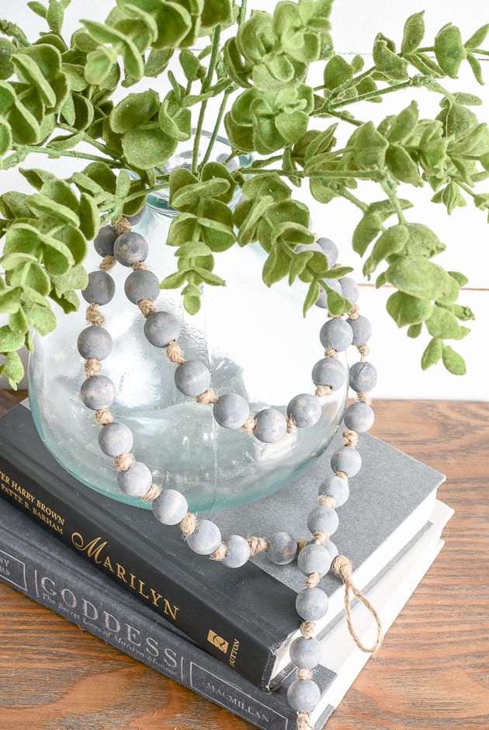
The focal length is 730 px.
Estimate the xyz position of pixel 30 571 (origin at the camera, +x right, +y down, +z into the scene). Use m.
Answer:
(-0.17, 0.16, 0.56)

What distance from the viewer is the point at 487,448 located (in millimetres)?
769

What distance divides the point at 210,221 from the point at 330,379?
0.19m

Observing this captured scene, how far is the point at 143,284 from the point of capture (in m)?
0.44

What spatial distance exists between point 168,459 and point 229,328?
98 millimetres

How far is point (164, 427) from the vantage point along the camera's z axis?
49 cm

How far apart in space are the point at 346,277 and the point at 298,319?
0.29ft

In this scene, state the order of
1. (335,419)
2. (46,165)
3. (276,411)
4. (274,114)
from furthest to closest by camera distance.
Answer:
(46,165)
(335,419)
(276,411)
(274,114)

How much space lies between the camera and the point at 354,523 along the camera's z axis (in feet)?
1.84

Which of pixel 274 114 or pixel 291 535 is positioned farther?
pixel 291 535

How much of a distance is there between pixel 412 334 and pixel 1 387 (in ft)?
1.90

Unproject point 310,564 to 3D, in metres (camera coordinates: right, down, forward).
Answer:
(0.04, 0.13, 0.49)

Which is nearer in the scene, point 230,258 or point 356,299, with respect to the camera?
point 230,258

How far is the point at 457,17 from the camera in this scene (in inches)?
25.5

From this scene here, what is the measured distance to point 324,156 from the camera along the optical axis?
32 centimetres

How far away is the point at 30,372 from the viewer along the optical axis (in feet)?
1.78

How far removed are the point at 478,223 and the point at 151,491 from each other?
48cm

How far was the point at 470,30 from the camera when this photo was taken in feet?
2.14

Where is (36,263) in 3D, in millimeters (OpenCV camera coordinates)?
(-87, -42, 302)

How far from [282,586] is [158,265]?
24 centimetres

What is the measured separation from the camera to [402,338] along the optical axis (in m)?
0.83

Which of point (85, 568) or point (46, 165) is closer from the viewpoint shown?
point (85, 568)

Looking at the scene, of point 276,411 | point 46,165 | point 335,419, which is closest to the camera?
point 276,411
